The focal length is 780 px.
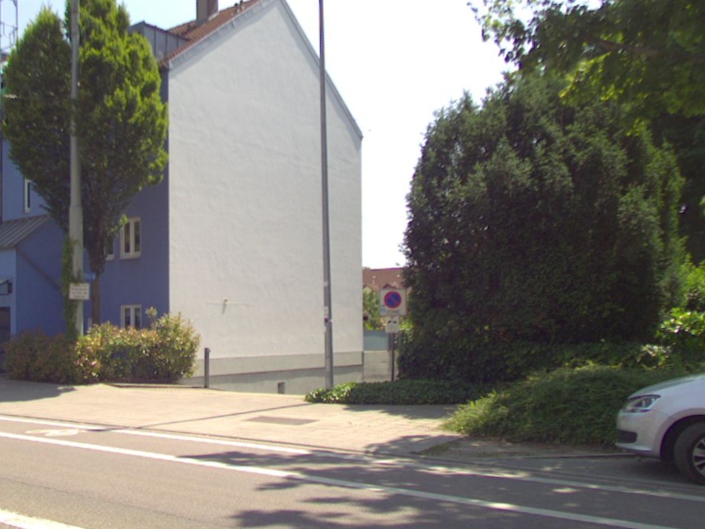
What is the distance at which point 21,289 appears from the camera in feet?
76.4

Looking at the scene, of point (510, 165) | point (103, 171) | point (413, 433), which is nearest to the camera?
point (413, 433)

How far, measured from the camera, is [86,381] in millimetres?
19615

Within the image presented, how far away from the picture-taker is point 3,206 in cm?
2589

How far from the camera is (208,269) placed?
81.2ft

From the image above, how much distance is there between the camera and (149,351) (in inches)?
845

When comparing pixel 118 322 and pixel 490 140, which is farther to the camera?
pixel 118 322

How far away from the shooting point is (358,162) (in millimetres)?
33442

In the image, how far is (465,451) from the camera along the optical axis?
10.4 metres

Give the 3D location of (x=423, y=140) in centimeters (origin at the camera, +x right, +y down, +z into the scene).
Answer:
(148, -261, 1810)

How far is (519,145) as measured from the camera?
16702 mm

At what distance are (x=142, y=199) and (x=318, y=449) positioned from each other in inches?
599

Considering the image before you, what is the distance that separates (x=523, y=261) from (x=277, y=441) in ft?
22.0

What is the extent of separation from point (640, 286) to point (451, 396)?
395cm

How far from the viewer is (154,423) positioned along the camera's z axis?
1314cm

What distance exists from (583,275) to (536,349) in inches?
63.4

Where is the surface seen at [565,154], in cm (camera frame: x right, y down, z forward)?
(388, -199, 1606)

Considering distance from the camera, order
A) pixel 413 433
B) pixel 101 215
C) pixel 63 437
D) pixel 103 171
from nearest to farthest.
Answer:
pixel 63 437
pixel 413 433
pixel 103 171
pixel 101 215

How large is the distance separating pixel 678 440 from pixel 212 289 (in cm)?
1774

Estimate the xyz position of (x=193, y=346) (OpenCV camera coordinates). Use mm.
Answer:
(-4762, 2389, 23097)

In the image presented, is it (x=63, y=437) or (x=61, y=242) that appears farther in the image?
(x=61, y=242)

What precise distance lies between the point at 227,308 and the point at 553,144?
12.7m

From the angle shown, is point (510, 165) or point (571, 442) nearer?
point (571, 442)
